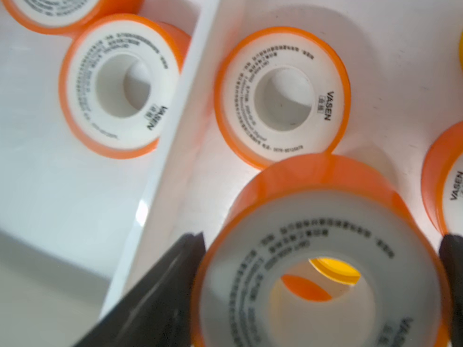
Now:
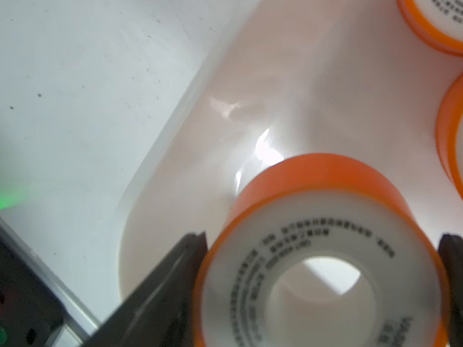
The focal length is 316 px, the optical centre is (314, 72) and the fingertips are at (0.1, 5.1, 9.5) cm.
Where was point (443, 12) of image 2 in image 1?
[39, 12]
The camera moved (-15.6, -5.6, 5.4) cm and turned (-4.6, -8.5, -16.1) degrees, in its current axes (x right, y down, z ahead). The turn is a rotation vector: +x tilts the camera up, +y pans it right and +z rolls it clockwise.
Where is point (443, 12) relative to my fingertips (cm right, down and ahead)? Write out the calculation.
Same point in image 1: (39, 12)
Lens distortion: small
With the camera's turn undone = (39, 12) rotated by (4.6, 8.5, 16.1) degrees = (134, -69)
Shift in x = 134 - 443 = -309 px
Pixels from centre = 134 - 314 = -180 px
Depth = (focal length * move right - pixels from centre * move ahead) / shift = (316 * (-15.6) - (-180) * 5.4) / (-309) = (-4929.6 - (-972)) / (-309) = -3957.6 / (-309) = 12.8 cm
Right of the camera ≈ 5.2 cm
Down from the camera ≈ -2.2 cm
Offset = (right, down, depth) - fingertips = (5.2, -2.2, 12.8) - (0.1, 5.1, 9.5) = (5.1, -7.3, 3.3) cm
Between the fingers? no
